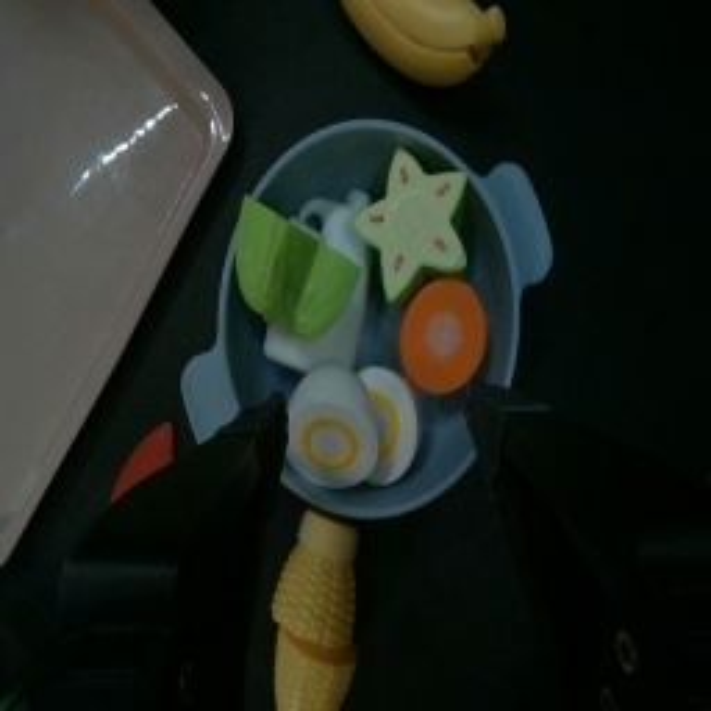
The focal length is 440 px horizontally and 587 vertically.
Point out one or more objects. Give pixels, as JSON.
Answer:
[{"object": "carrot slice", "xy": [445, 337]}, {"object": "banana", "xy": [426, 26]}, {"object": "corn", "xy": [315, 623]}, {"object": "half egg", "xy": [356, 426]}, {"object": "blue-grey bowl", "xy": [515, 218]}, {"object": "star fruit slice", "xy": [420, 215]}]

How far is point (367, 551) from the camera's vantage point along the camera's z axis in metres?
0.268

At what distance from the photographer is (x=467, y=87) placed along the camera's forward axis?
26.3 cm
